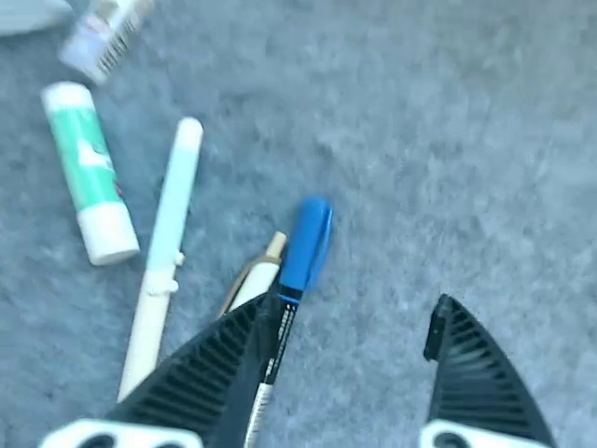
Q1. So how far away from us is the blue pen at (303, 245) in this picture (inches)? Answer in a sentence.
A1. In camera coordinates, the blue pen at (303, 245) has a depth of 7.0 inches.

Q2. How far away from the viewer does pixel (176, 195) sit (inches)? Answer in a sentence.
A2. Measured from the camera, pixel (176, 195) is 7.2 inches away.

Q3. please estimate depth for pixel (363, 316)
Give it in inches. Answer in a sentence.
A3. Judging by eye, pixel (363, 316) is 7.1 inches from the camera.

Q4. Would you say pixel (475, 77) sits under 20 inches away from the camera?
A4. Yes.

Q5. I'd like to know the distance between pixel (570, 265) and the blue pen at (303, 245). Give it in inches. Answer in a sentence.
A5. Pixel (570, 265) and the blue pen at (303, 245) are 4.6 inches apart.

Q6. Depth estimate for pixel (7, 161), please. Give it in inches. Answer in a sentence.
A6. The distance from the camera to pixel (7, 161) is 7.7 inches.

Q7. What's the camera's distance to pixel (570, 265) (inches)? Answer in a sentence.
A7. The camera depth at pixel (570, 265) is 7.2 inches.

Q8. Camera distance of pixel (294, 115) (inches)? Answer in a sentence.
A8. Relative to the camera, pixel (294, 115) sits at a depth of 7.7 inches.

